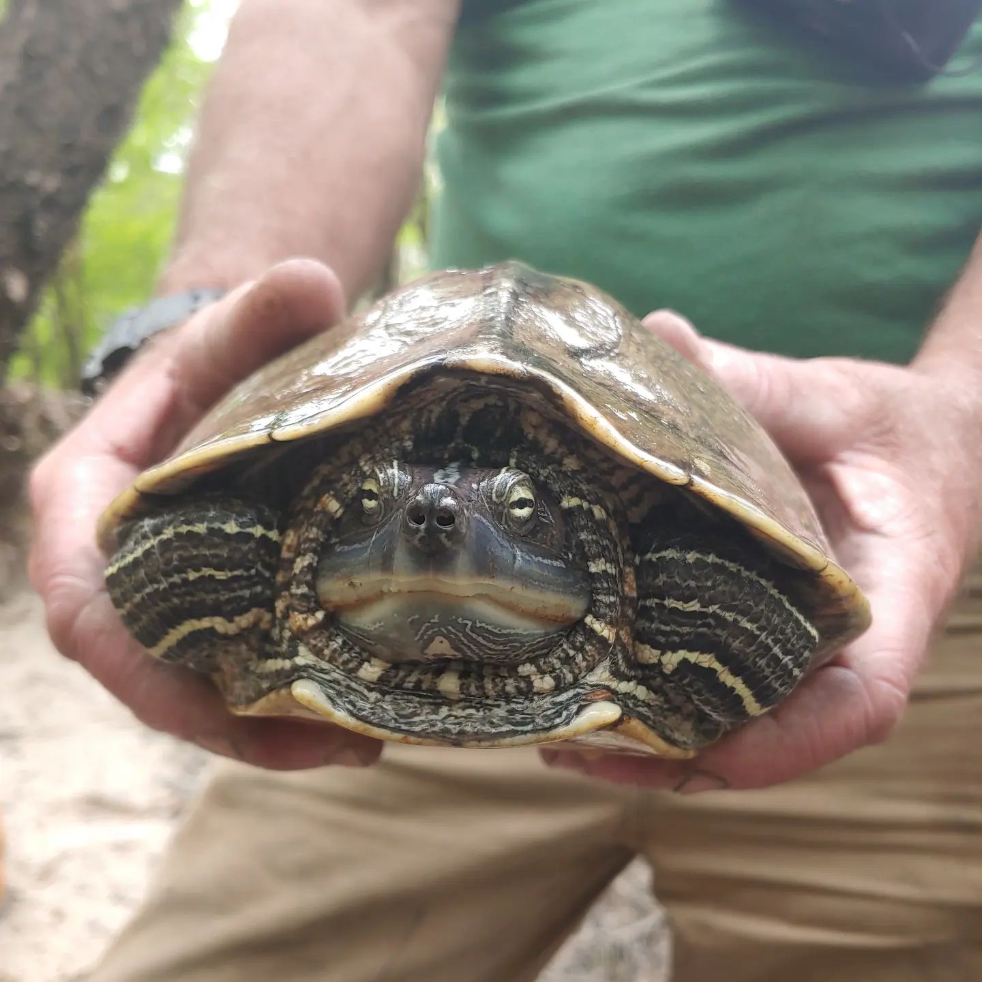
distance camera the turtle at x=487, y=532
34.7 cm

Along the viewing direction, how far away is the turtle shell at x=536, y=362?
35.3 cm

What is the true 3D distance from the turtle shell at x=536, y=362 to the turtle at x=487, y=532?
4.7 cm

